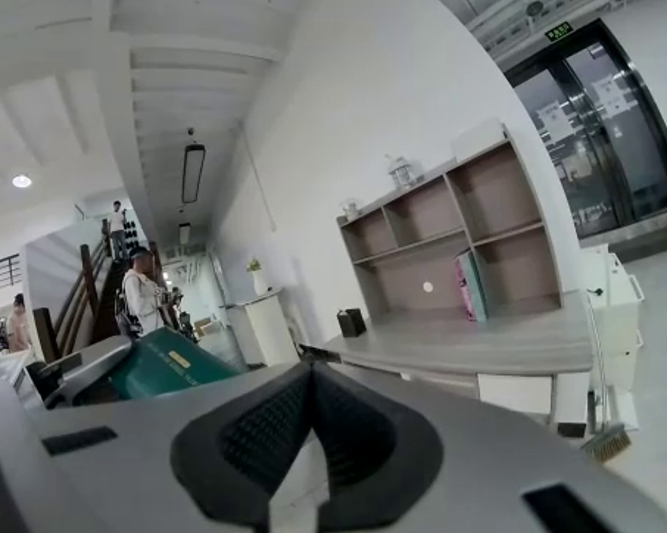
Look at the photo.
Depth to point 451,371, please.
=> 56.6 cm or so.
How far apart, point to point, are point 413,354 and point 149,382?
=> My estimate is 73.0 cm.
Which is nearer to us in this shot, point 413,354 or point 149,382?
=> Point 149,382, by the look of it.
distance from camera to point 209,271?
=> Roughly 418.0 cm.
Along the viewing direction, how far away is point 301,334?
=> About 222.1 cm from the camera.
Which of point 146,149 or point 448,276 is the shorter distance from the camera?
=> That's point 448,276.
